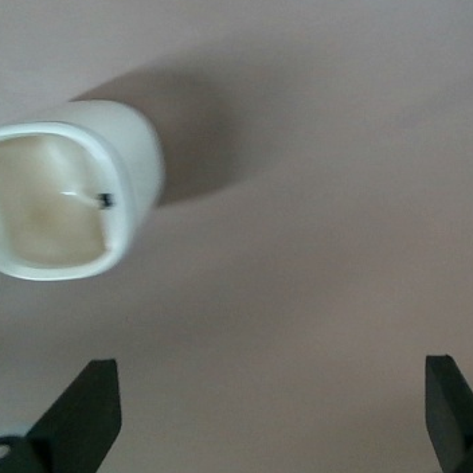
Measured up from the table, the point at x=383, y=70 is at 0.00 m.
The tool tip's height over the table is 0.38 m.
